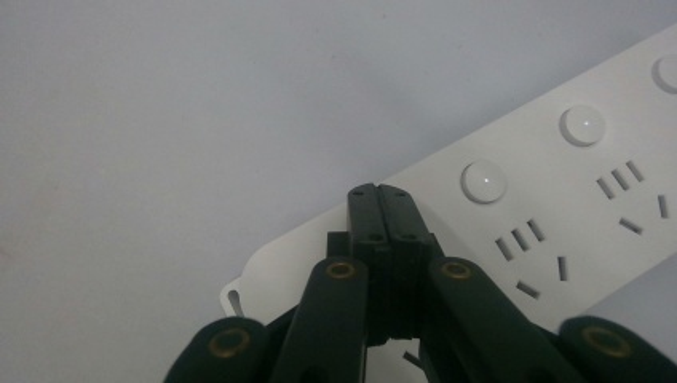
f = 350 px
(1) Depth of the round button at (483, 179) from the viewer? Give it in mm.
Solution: ~114 millimeters
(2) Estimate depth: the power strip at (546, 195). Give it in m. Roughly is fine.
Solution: ~0.11 meters
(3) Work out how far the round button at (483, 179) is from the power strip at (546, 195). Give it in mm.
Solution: ~22 millimeters
